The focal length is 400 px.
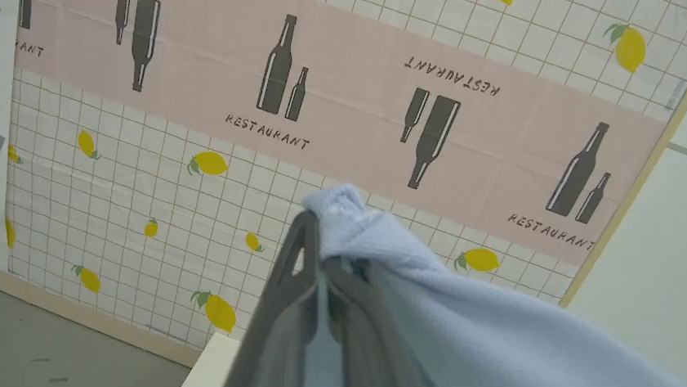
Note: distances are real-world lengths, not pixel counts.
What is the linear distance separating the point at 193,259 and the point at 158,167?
0.225 metres

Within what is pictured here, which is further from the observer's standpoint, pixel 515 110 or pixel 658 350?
pixel 658 350

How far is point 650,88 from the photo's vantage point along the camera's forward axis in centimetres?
72.7

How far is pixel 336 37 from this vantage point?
0.720 meters

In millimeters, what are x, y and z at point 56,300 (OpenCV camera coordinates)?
(-739, 277, 952)

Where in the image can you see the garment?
(519,372)

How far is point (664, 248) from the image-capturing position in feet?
3.280

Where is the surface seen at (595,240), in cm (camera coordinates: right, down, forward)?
(49.1, 9.0, 81.3)

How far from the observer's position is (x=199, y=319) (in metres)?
0.935

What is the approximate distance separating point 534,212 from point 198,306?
30.02 inches

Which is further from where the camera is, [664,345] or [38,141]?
[664,345]

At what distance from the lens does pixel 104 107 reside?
2.561 ft

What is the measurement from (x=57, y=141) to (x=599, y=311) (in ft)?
4.478

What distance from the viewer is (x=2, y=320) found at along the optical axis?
898mm

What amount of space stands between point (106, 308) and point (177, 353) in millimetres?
212

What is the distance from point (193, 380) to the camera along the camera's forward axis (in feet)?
2.623

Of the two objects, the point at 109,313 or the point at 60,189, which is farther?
the point at 109,313

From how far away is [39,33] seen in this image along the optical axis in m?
0.739
